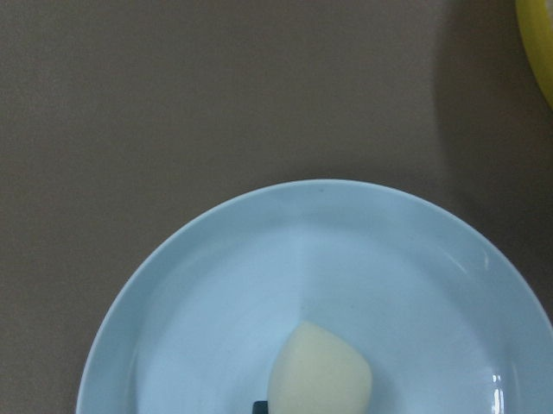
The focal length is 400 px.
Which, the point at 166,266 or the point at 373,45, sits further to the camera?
the point at 373,45

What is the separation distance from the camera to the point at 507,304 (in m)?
0.158

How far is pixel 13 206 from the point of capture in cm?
17.4

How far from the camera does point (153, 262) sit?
151 millimetres

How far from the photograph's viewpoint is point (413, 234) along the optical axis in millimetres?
164

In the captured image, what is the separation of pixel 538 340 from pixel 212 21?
19.1 cm

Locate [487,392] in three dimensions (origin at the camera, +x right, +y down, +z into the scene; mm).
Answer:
(87, 75, 164)

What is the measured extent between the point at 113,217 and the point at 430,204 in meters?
0.132

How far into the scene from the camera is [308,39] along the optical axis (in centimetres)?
18.3

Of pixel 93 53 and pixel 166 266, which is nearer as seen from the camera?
pixel 166 266

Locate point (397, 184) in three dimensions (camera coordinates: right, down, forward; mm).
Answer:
(54, -11, 178)

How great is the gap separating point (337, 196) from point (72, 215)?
4.50 inches

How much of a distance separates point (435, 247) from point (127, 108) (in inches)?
5.72

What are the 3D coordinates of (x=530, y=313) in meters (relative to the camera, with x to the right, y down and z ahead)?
(0.098, 0.041, 0.154)

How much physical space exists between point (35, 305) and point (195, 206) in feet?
0.262

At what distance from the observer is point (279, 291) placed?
16.9cm

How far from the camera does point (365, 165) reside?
179 millimetres

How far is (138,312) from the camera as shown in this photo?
0.516 ft

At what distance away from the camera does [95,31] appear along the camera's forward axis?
18.2 cm

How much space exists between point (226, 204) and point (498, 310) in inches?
4.59

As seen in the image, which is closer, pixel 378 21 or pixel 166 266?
pixel 166 266
